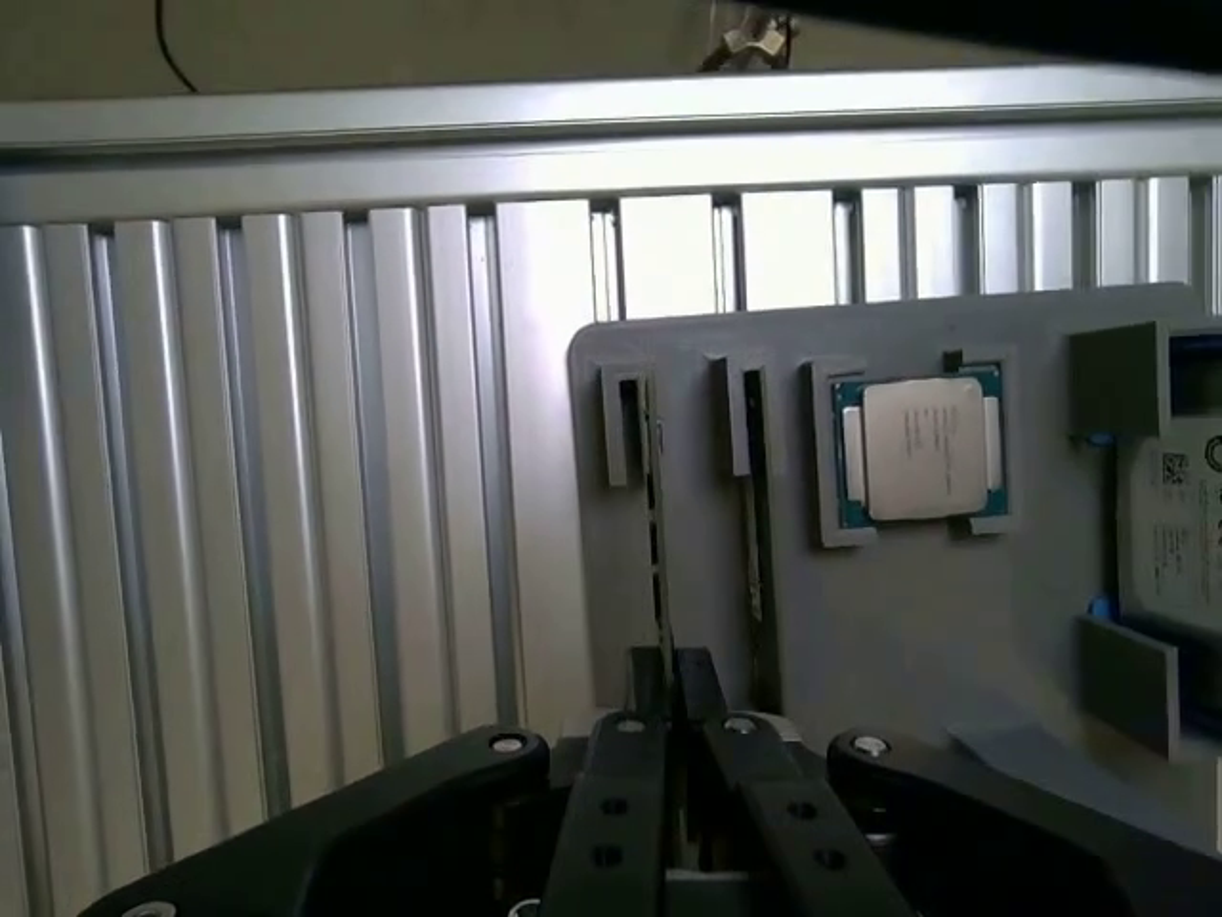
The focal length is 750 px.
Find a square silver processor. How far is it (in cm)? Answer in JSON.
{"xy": [927, 449], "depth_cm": 22.6}
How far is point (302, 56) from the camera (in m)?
1.003
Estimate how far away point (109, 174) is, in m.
0.237
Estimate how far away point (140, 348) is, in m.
0.239
